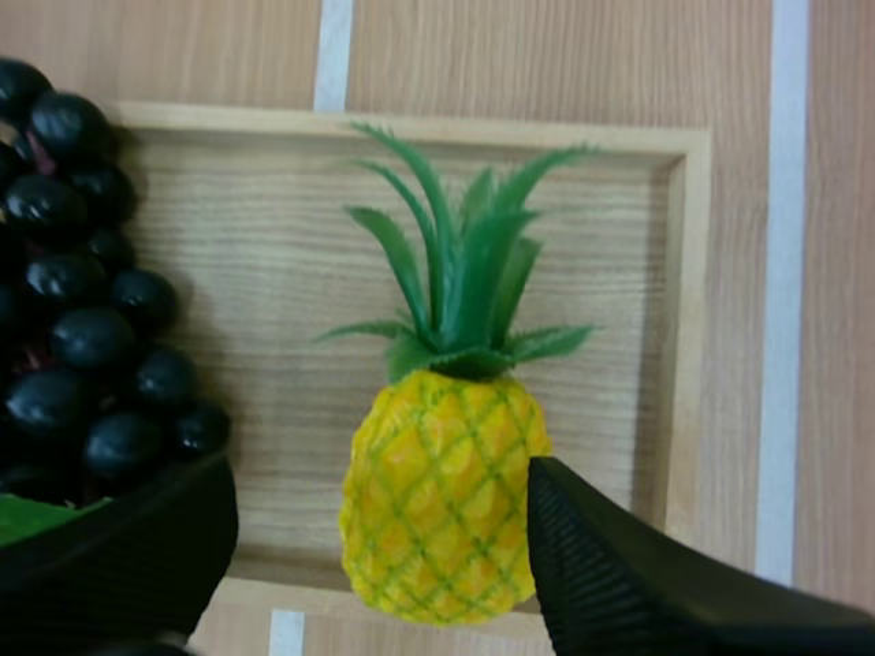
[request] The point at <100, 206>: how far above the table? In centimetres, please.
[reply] 3
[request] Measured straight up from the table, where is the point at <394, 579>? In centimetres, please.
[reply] 6
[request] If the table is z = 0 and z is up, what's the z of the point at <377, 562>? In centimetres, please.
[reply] 6
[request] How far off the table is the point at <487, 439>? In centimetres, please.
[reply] 6
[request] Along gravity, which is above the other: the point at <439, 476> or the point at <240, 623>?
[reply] point at <439, 476>
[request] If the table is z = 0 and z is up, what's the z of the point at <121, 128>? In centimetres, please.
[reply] 2
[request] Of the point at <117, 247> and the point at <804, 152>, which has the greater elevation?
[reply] point at <117, 247>
